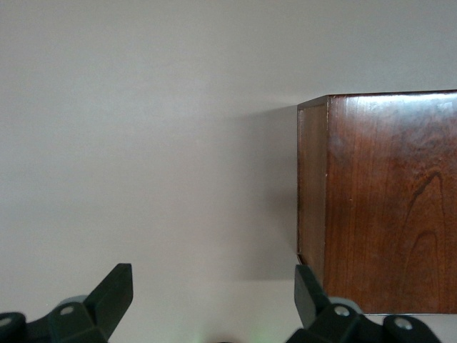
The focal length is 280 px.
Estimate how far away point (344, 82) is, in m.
0.578
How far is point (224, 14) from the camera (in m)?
0.564
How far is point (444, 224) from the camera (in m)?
0.407
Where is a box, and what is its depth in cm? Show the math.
Pixel: (385, 207)
Endpoints: (377, 94), (377, 312)
Size in the image = 312 − 94 = 218 px
Actual size ≈ 33.5 cm
Distance from the camera = focal length × actual size ÷ size in the image = 280 × 33.5 ÷ 218 = 43.0 cm
